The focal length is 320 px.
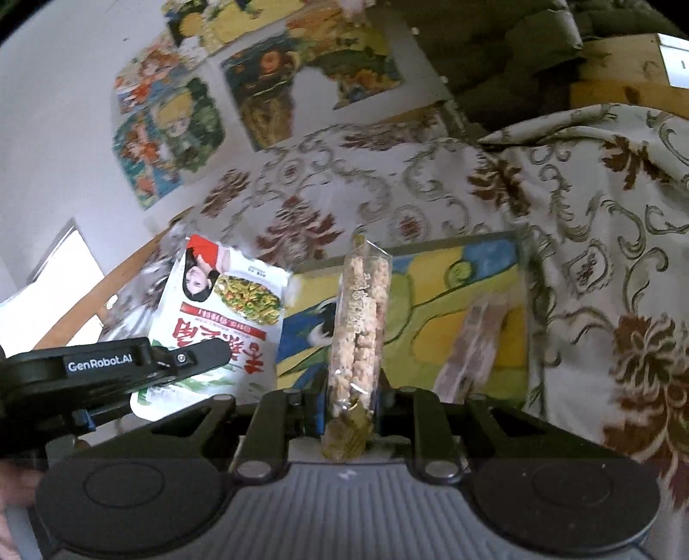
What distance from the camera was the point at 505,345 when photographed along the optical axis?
0.26 meters

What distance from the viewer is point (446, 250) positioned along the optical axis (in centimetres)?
38.7

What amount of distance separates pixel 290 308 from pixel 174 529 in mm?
446

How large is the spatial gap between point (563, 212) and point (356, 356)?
14.27 inches

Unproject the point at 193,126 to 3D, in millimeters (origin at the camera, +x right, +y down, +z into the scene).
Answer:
(-546, -605, 910)

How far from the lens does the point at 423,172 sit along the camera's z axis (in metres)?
0.51

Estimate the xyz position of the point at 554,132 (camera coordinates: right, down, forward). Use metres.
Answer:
(0.317, -0.257, 0.367)

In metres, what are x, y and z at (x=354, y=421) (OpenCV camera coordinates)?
(0.002, 0.044, 0.110)

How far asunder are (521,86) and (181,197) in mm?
1141

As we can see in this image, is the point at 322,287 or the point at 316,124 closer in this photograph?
the point at 322,287

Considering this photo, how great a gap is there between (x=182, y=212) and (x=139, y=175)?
28.0 cm

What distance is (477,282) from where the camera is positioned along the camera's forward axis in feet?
1.11

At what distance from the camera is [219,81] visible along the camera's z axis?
2.704 feet

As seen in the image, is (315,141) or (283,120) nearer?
(315,141)

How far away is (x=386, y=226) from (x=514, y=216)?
0.20 m

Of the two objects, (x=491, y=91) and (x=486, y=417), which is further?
(x=491, y=91)

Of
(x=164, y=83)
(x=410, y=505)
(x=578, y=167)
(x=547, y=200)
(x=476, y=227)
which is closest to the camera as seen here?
(x=410, y=505)

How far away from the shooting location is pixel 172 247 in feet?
2.51

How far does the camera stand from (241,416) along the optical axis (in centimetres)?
8.2

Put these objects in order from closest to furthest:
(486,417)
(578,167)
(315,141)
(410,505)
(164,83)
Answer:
(410,505) < (486,417) < (578,167) < (315,141) < (164,83)

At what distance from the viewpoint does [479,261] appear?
0.35 meters

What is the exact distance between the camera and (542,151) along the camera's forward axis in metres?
0.40

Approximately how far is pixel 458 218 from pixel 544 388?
0.31 meters
